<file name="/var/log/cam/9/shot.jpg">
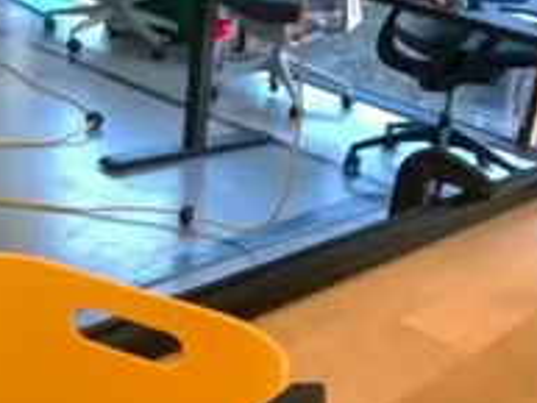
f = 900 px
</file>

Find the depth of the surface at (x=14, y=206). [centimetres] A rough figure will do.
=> 277
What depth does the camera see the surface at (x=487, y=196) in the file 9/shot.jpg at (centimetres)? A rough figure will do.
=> 69
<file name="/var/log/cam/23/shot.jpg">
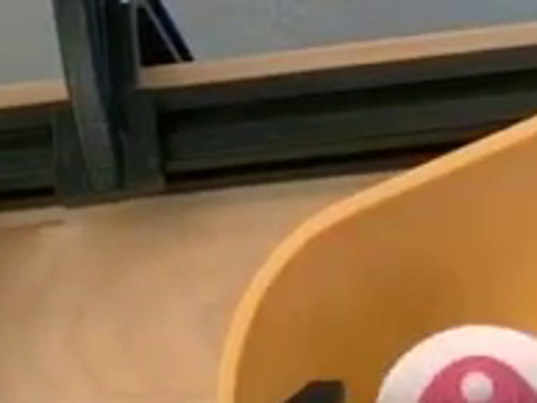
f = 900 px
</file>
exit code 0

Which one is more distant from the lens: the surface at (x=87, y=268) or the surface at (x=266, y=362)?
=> surface at (x=87, y=268)
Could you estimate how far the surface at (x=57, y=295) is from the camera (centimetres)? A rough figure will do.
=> 23
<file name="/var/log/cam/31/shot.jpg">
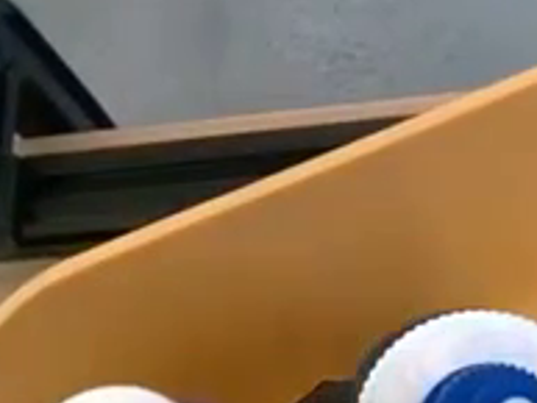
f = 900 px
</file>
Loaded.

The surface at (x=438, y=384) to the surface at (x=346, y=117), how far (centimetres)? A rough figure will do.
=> 14
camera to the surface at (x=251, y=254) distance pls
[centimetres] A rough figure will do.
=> 15
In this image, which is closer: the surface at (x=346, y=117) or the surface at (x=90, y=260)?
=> surface at (x=90, y=260)
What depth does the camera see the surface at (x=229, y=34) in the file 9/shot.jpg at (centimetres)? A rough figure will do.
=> 450
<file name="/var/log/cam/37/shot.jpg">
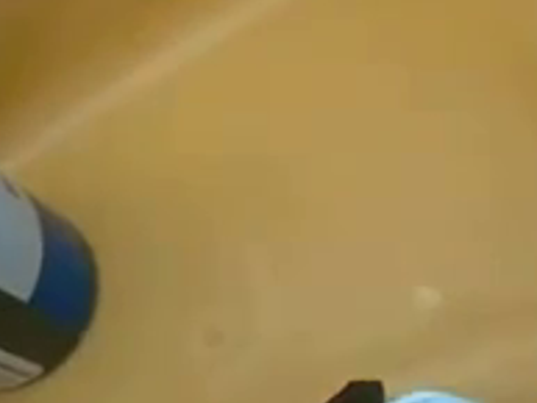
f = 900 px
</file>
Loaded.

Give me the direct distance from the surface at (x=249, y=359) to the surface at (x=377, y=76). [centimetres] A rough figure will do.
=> 6
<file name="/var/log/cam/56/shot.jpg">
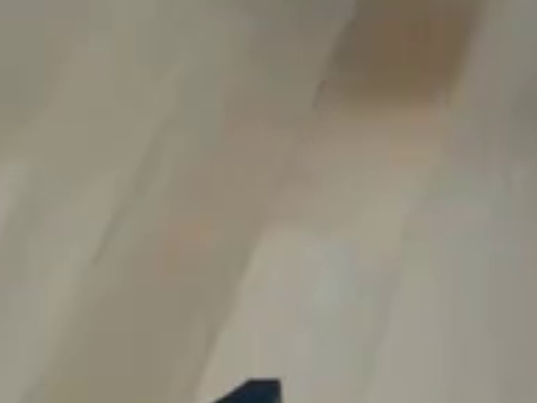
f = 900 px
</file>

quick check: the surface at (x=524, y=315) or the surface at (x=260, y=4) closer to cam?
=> surface at (x=524, y=315)
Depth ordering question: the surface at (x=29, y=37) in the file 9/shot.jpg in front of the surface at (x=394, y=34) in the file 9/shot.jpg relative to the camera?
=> No.
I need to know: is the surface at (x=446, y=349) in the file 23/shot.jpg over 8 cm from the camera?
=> Yes.
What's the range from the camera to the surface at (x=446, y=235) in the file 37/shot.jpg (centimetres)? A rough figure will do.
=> 16
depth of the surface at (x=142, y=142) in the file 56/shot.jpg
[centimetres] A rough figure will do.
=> 32
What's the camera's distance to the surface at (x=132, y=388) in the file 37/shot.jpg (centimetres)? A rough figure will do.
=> 16
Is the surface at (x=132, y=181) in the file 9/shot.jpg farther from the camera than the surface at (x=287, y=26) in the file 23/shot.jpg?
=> Yes.
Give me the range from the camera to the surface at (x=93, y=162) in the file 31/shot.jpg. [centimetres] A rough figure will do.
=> 24
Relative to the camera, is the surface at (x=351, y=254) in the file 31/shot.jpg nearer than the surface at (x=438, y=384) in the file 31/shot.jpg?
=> No.
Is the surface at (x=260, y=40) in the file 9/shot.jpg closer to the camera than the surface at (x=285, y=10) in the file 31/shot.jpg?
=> No.
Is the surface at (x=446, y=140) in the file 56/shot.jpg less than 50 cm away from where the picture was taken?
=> Yes.
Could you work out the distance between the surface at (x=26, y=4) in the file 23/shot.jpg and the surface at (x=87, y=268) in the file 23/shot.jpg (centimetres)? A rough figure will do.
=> 111
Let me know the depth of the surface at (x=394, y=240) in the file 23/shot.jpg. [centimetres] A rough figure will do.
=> 15
